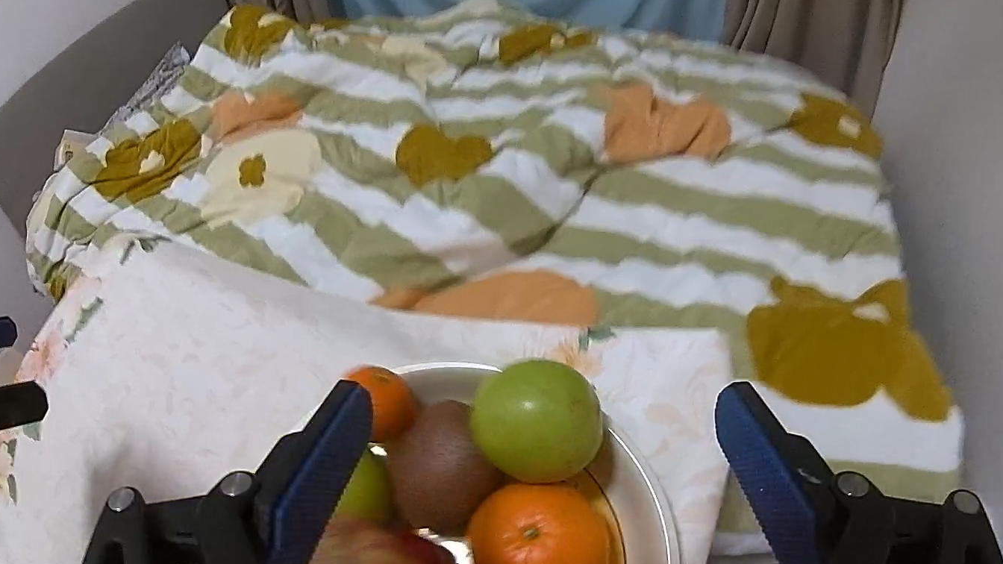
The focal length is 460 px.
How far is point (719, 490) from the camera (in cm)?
19.2
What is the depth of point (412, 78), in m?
0.842
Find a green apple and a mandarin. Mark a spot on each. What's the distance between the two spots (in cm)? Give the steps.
Green apple: pixel (537, 415), depth ≈ 16.7 cm
Mandarin: pixel (537, 540), depth ≈ 15.1 cm
Gap in the image plane ≈ 4.7 cm
Depth gap = 16.7 − 15.1 = 1.6 cm
Straight-line distance = √(gap in the image plane² + depth gap²) = √(4.7² + 1.6²) = 5.0 cm
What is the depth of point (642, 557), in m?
0.166
